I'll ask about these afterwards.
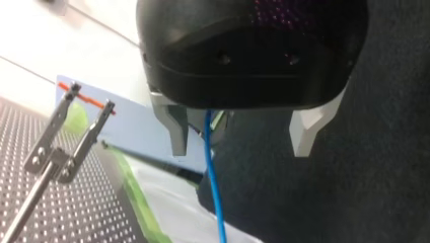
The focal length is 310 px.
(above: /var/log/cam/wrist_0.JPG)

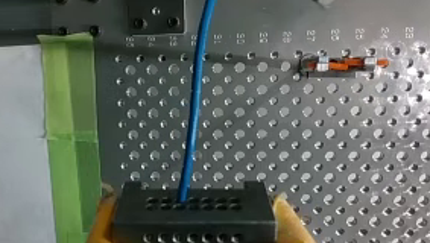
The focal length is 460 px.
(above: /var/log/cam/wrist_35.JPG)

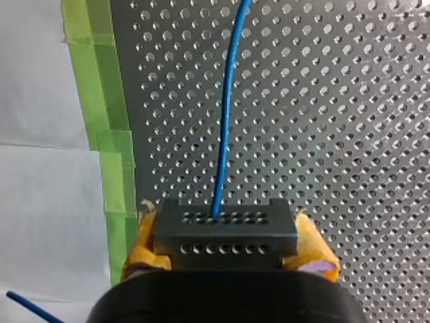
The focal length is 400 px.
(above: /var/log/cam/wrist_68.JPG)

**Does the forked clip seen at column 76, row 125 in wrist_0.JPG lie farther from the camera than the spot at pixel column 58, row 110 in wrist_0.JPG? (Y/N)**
Y

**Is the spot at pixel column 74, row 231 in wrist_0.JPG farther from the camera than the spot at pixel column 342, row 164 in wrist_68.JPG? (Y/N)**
N

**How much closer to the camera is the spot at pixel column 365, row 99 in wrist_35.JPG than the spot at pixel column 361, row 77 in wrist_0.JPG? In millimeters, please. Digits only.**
358

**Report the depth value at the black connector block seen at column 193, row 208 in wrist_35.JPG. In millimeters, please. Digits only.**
124

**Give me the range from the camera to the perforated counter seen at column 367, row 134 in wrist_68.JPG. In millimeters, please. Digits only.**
441

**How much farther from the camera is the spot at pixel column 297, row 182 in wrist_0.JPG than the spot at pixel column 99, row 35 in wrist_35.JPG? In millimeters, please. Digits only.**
397

